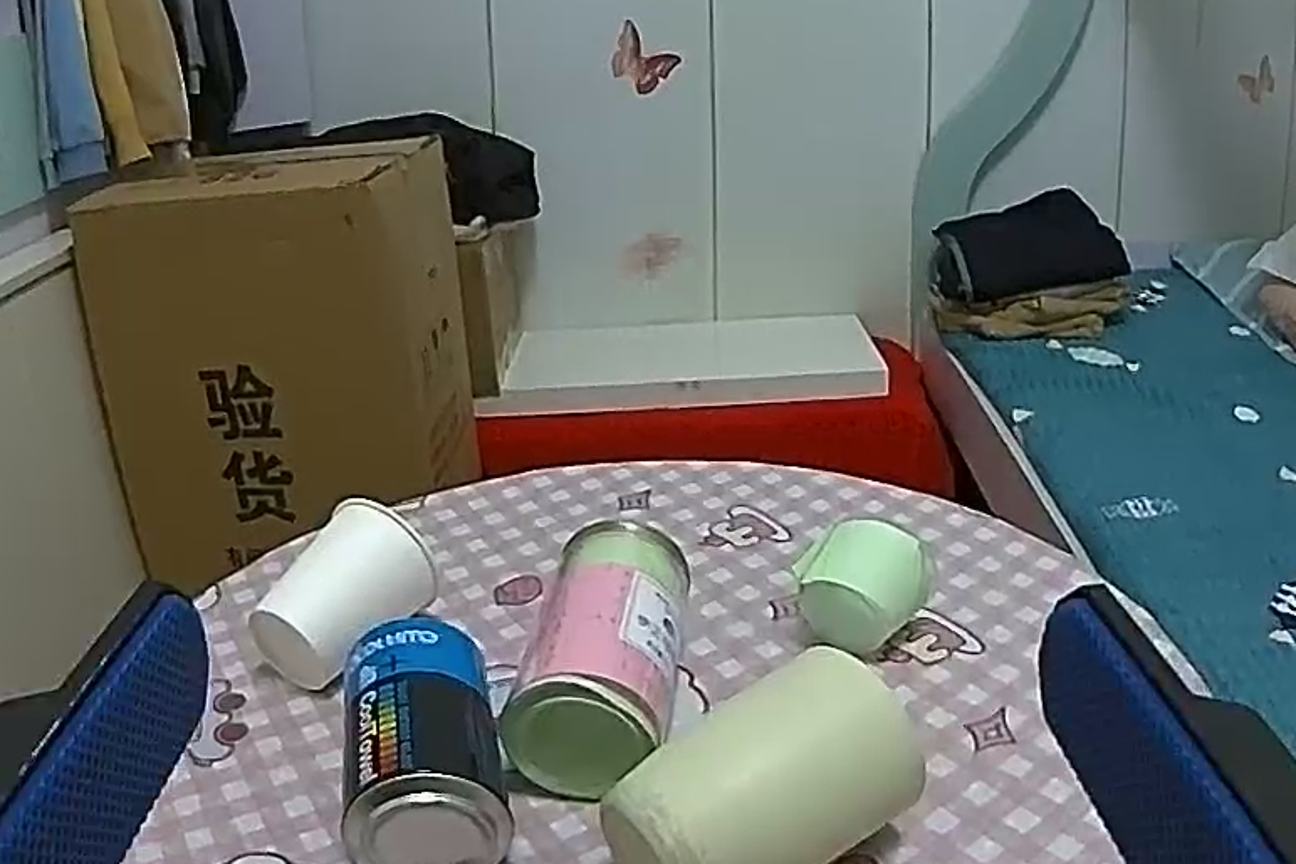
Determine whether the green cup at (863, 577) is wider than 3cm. yes
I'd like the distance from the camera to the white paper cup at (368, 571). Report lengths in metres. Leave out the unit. 0.506
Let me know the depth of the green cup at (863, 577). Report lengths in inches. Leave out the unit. 18.8
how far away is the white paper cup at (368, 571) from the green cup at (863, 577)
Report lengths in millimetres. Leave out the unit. 247
